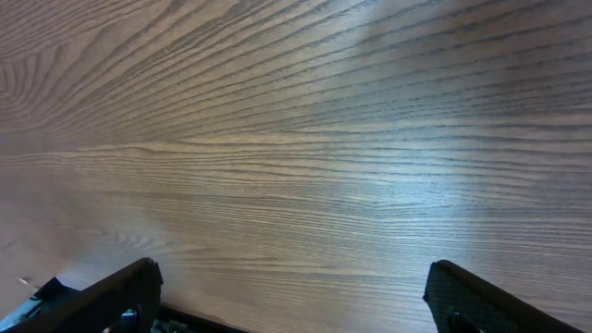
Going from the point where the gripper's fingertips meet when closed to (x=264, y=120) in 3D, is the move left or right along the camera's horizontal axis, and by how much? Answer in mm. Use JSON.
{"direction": "left", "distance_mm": 25}

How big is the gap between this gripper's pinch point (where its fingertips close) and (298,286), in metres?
0.30

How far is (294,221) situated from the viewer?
0.31m

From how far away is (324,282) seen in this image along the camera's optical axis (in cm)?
34.7

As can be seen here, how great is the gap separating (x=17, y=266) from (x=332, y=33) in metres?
1.03

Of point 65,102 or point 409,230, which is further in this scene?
point 65,102

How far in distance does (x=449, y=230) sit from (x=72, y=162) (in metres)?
0.50

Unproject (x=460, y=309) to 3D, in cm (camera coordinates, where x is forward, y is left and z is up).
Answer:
(7.8, -4.4, -3.8)

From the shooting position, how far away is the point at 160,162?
352 mm

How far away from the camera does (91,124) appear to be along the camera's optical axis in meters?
0.37

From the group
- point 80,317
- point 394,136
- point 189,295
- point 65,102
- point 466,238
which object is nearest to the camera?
point 80,317

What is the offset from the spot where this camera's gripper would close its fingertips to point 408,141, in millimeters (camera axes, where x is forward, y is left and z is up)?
(121, -83, 52)

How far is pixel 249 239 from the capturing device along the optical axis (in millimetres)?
361

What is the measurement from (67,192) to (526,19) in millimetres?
629

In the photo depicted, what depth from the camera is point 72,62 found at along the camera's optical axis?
1.053ft

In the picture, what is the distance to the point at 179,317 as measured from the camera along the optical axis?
583 millimetres

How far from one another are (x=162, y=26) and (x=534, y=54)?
0.26 meters

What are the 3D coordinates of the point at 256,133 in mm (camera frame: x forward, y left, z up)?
(269, 33, 28)

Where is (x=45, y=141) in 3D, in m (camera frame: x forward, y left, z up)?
(0.440, 0.367, 0.036)

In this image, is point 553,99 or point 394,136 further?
point 394,136

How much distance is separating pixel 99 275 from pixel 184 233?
1.385 feet

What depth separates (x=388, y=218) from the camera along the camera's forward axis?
26.0 cm

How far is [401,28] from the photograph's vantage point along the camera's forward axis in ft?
0.59

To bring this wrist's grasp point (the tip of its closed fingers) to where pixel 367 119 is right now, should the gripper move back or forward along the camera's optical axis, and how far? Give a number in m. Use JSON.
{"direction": "forward", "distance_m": 0.125}

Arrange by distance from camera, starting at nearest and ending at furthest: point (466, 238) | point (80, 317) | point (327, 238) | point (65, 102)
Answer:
point (80, 317)
point (466, 238)
point (327, 238)
point (65, 102)

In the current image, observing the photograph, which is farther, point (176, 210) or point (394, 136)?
point (176, 210)

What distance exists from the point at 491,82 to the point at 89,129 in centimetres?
42.6
